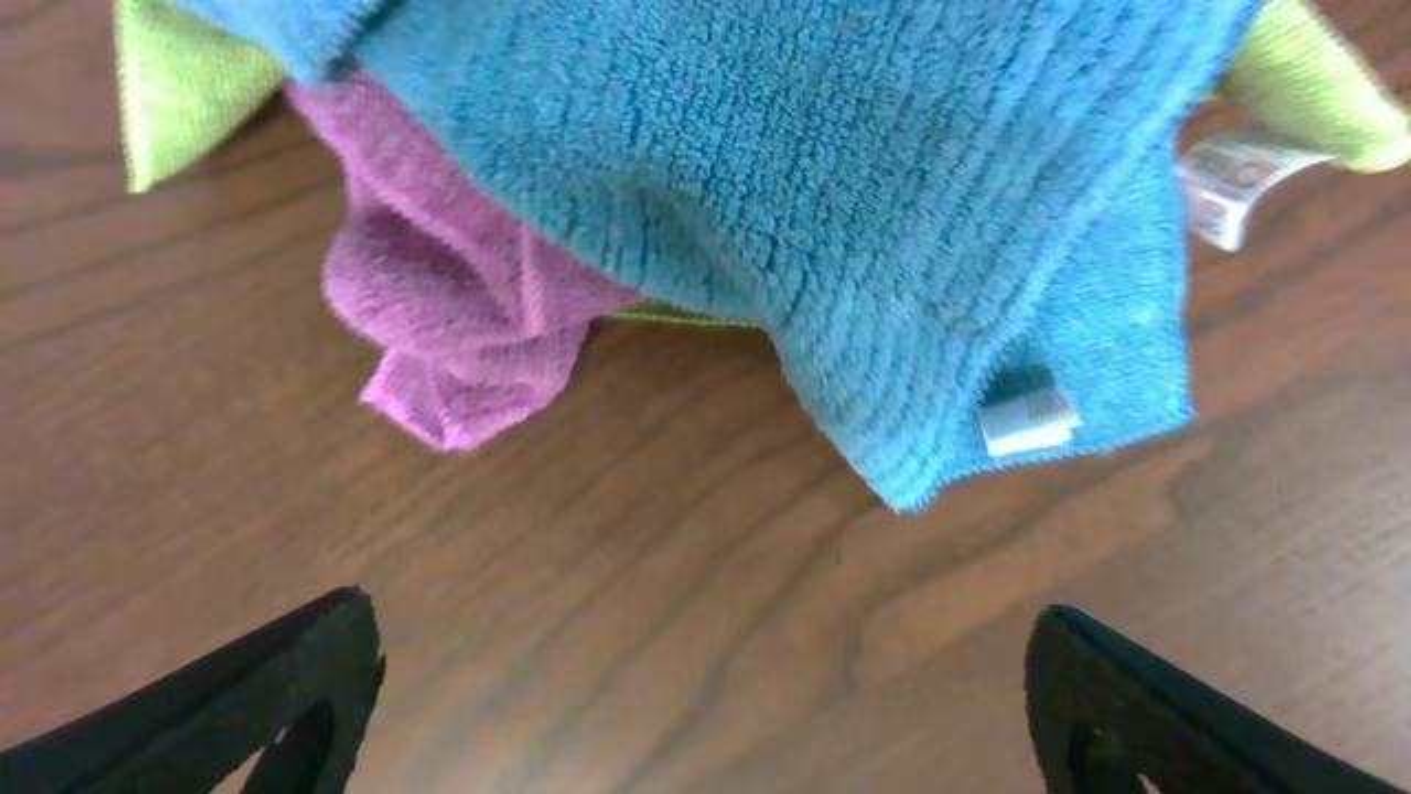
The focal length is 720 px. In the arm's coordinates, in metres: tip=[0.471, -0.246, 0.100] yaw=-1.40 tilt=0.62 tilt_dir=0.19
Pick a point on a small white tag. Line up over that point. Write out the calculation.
Small white tag: at (1242, 162)
Where the gripper would land: (705, 593)
Offset right in the picture ≈ 0.118 m
Offset up in the picture ≈ 0.097 m
Picture right, in the arm's axes = (cos(yaw), sin(yaw)) = (cos(-1.40), sin(-1.40)) = (0.170, -0.985)
Picture up, in the arm's axes = (-sin(yaw), cos(yaw)) = (0.985, 0.170)
Move = offset right * picture right + offset up * picture up = 0.118 * (0.170, -0.985) + 0.097 * (0.985, 0.170) = (0.116, -0.100) m
Target = tip + move = (0.471, -0.246) + (0.116, -0.100) = (0.587, -0.346) m
Length of the move = sqrt(0.116^2 + (-0.100)^2) = 0.153 m
Lined up before the move (within 0.02 m)? 0.153 >= 0.02, so no
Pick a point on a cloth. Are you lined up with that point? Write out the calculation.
Cloth: at (199, 76)
Where the gripper would land: (705, 593)
Offset right in the picture ≈ -0.139 m
Offset up in the picture ≈ 0.139 m
Picture right, in the arm's axes = (cos(yaw), sin(yaw)) = (cos(-1.40), sin(-1.40)) = (0.170, -0.985)
Picture up, in the arm's axes = (-sin(yaw), cos(yaw)) = (0.985, 0.170)
Move = offset right * picture right + offset up * picture up = -0.139 * (0.170, -0.985) + 0.139 * (0.985, 0.170) = (0.113, 0.161) m
Target = tip + move = (0.471, -0.246) + (0.113, 0.161) = (0.584, -0.085) m
Length of the move = sqrt(0.113^2 + 0.161^2) = 0.197 m
Lined up (within 0.02 m)? 0.197 >= 0.02, so no
